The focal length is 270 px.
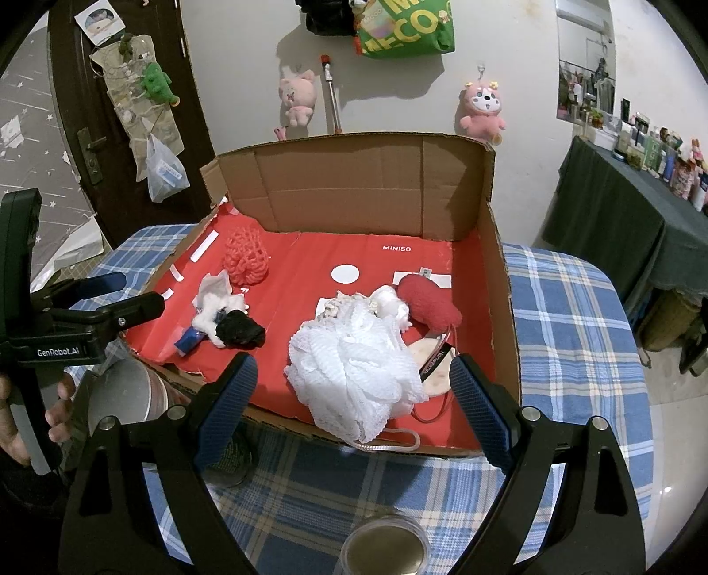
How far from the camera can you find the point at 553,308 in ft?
0.776

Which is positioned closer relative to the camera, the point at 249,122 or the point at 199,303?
the point at 199,303

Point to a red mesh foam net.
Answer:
[246, 259]

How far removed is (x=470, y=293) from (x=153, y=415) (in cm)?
26.9

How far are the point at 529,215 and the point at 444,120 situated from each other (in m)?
0.584

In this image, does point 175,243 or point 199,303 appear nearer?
point 199,303

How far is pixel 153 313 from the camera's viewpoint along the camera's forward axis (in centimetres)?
14.8

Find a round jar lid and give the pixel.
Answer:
[382, 546]

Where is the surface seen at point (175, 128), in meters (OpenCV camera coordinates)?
(-0.894, -0.779, 1.005)

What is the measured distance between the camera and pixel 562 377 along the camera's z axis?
18.1 centimetres

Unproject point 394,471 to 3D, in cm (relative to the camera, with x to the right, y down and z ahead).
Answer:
(3.0, 13.6, 16.0)

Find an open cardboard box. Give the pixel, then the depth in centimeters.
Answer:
[354,181], 31.3 centimeters

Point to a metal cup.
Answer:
(117,396)

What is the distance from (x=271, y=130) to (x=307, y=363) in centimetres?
134.3

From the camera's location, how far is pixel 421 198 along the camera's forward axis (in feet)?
0.999

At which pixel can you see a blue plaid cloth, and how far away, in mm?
(570, 318), 222 mm

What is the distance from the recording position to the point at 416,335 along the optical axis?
24.3cm

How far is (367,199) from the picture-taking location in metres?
0.325

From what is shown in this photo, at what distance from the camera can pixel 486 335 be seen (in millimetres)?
204

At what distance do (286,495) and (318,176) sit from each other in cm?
33.3

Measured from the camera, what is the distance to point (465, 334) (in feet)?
0.750

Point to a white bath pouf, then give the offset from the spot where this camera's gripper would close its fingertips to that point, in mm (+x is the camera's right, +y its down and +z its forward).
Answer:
[354, 376], offset (1, 19, 25)

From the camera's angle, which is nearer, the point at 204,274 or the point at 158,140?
the point at 204,274
